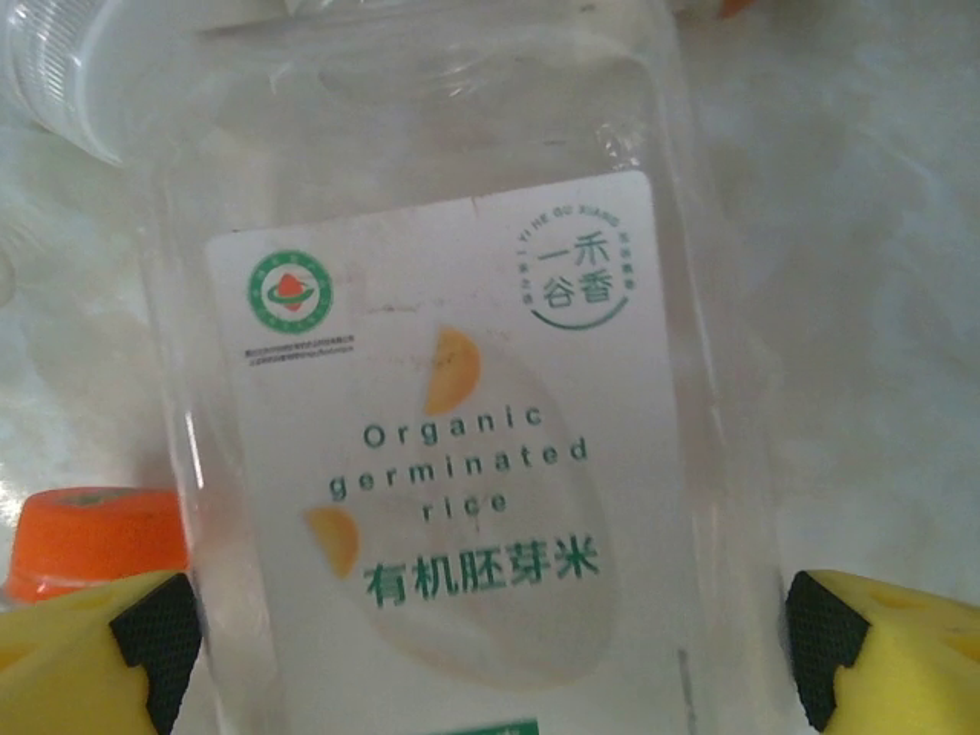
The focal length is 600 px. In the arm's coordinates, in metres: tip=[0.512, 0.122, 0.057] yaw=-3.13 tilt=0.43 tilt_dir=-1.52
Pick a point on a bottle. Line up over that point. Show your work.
Bottle: at (444, 307)
Spot straight below the gripper: (494, 601)
Gap right in the picture: about -0.006 m
Gap up in the picture: about 0.044 m
Picture right, in the arm's axes = (cos(yaw), sin(yaw)) = (cos(-3.13), sin(-3.13)) = (-1.000, -0.012)
Picture up, in the arm's axes = (-sin(yaw), cos(yaw)) = (0.012, -1.000)
Move = gap right * picture right + gap up * picture up = -0.006 * (-1.000, -0.012) + 0.044 * (0.012, -1.000) = (0.007, -0.044) m
Goal = tip + move = (0.512, 0.122) + (0.007, -0.044) = (0.519, 0.078) m
Length of the move = sqrt(0.007^2 + (-0.044)^2) = 0.045 m
Lined up before the move (within 0.02 m)? 0.045 >= 0.02, so no
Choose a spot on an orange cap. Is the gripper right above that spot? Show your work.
Orange cap: at (95, 529)
Spot straight below the gripper: (494, 601)
Gap right in the picture: about -0.074 m
Gap up in the picture: about 0.007 m
Picture right, in the arm's axes = (cos(yaw), sin(yaw)) = (cos(-3.13), sin(-3.13)) = (-1.000, -0.012)
Picture up, in the arm's axes = (-sin(yaw), cos(yaw)) = (0.012, -1.000)
Move = gap right * picture right + gap up * picture up = -0.074 * (-1.000, -0.012) + 0.007 * (0.012, -1.000) = (0.074, -0.006) m
Goal = tip + move = (0.512, 0.122) + (0.074, -0.006) = (0.586, 0.116) m
Length of the move = sqrt(0.074^2 + (-0.006)^2) = 0.074 m
Lined up (within 0.02 m)? 0.074 >= 0.02, so no
